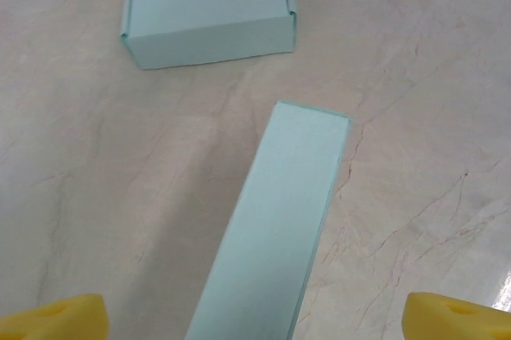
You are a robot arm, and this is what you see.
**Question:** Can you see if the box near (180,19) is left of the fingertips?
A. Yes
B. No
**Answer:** A

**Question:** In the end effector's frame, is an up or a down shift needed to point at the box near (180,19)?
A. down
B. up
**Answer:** B

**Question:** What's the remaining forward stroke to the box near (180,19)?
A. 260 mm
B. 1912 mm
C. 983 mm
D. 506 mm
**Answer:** A

